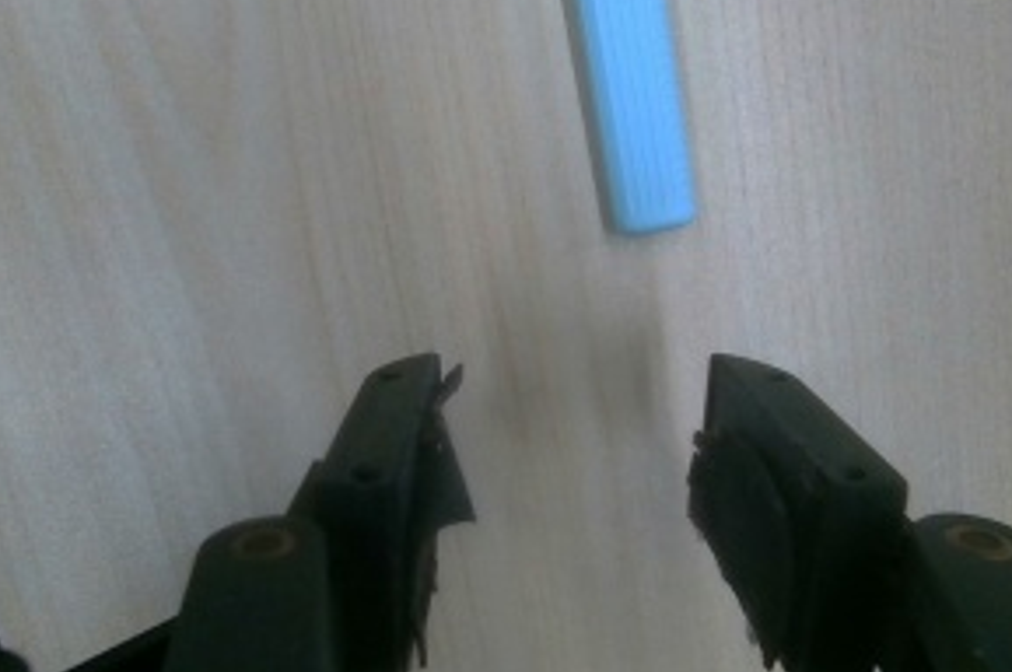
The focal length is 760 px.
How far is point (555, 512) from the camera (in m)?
0.137
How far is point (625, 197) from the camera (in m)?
0.121
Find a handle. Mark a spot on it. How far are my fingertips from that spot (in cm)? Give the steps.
Where the fingertips would meet: pixel (563, 408), depth ≈ 11.2 cm
Handle: pixel (625, 85), depth ≈ 11.6 cm
Ahead = object depth - fingertip depth = 11.6 - 11.2 = 0.4 cm
Right of the fingertips ≈ 1.0 cm
Down from the fingertips ≈ -4.9 cm
Distance = √(ahead² + right² + down²) = √(0.4² + 1.0² + (-4.9)²) = 5.0 cm
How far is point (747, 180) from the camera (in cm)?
12.1
